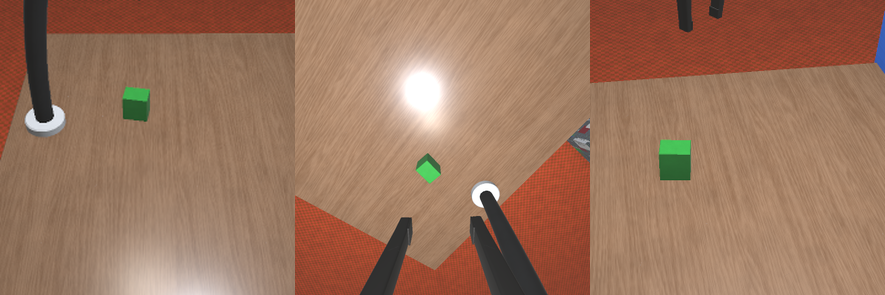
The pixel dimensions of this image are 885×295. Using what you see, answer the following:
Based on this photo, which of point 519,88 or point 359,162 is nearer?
point 519,88

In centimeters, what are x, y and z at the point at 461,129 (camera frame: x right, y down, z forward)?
(5.6, -5.1, 48.5)

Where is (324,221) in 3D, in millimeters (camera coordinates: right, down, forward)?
(-991, 623, 1408)

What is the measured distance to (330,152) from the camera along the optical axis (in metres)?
0.48

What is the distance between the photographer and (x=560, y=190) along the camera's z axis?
1439mm

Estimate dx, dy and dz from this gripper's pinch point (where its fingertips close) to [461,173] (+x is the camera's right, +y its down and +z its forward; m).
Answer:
(0.060, 0.009, 0.371)

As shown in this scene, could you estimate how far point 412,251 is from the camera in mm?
610

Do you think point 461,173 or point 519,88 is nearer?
point 519,88

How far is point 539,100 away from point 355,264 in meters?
1.97

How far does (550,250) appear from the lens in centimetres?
163.8

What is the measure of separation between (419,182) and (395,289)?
1803 mm

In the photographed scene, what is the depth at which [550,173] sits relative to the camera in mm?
1387

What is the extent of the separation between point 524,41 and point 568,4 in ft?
0.42

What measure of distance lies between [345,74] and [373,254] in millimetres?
1665

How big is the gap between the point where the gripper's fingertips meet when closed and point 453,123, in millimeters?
354

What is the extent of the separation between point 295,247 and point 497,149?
6.420ft

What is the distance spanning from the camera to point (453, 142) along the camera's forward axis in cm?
49.6

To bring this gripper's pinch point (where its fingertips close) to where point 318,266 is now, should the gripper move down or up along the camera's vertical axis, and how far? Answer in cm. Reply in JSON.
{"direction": "down", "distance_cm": 103.3}

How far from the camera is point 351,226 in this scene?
1438 millimetres

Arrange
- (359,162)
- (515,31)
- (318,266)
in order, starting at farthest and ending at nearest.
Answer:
(318,266)
(359,162)
(515,31)

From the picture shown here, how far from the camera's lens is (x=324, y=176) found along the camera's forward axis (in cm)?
50.5

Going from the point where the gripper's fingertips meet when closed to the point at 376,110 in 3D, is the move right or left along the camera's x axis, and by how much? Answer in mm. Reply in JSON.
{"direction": "left", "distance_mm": 179}

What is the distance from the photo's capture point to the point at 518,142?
1.661 ft

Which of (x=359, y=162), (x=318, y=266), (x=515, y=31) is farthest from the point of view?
(x=318, y=266)

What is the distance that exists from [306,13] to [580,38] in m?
0.67

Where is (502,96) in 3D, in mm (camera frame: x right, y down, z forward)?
(166, -141, 463)

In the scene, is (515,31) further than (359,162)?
No
